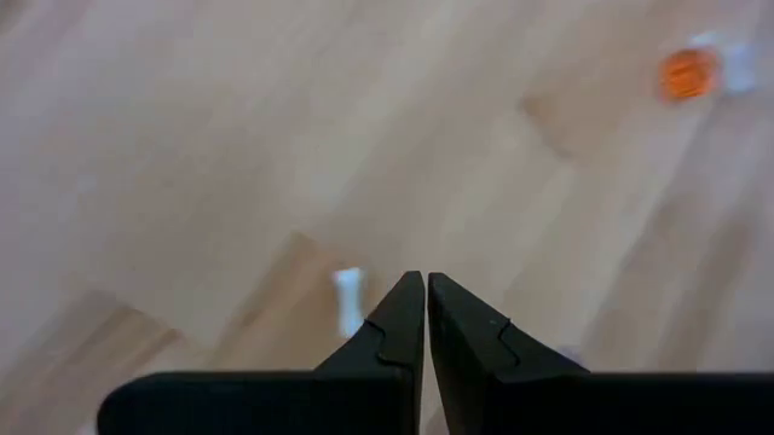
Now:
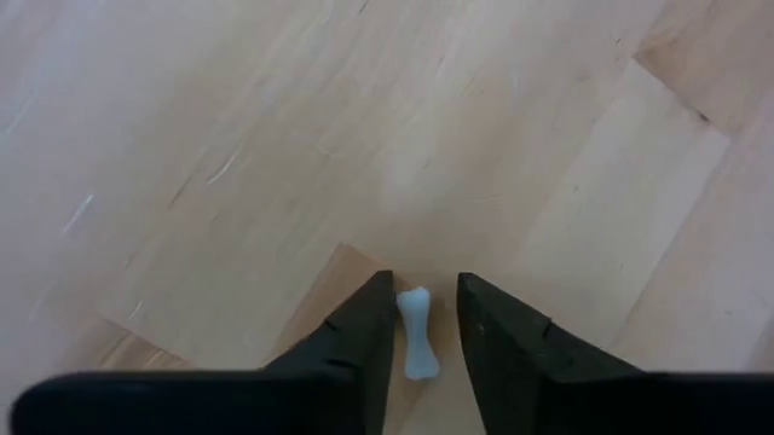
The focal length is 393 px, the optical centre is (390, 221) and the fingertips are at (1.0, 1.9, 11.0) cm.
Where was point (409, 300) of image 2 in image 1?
[344, 278]
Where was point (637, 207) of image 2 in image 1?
[513, 214]
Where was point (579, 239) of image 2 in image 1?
[470, 235]
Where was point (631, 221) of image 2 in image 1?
[508, 223]
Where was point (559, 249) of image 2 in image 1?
[455, 241]
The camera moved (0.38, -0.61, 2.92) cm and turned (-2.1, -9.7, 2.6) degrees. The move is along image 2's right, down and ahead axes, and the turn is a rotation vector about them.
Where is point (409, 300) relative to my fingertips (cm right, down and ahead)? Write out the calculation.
Same point in image 1: (344, 278)
Lens distortion: small
Without the rotation = (344, 278) rotated by (2.1, 9.7, -2.6) degrees = (413, 264)
Parallax in y = 264 - 300 = -36 px
Pixels from centre = 264 - 221 = 43 px
Depth = (focal length × move down - pixels from centre × move ahead) / parallax = (393 × (-0.61) - 43 × 2.92) / (-36) = (-239.73 - 125.56) / (-36) = -365.29 / (-36) = 10.1 cm
Right of the camera = (x - centre x) × depth / focal length = (409 - 390) × 10.1 / 393 = 0.5 cm
Down from the camera = (y - centre y) × depth / focal length = (300 - 221) × 10.1 / 393 = 2.0 cm
Offset = (right, down, depth) - fingertips = (0.5, 2.0, 10.1) - (1.0, 1.9, 11.0) = (-0.5, 0.1, -0.9) cm
Between the fingers? yes
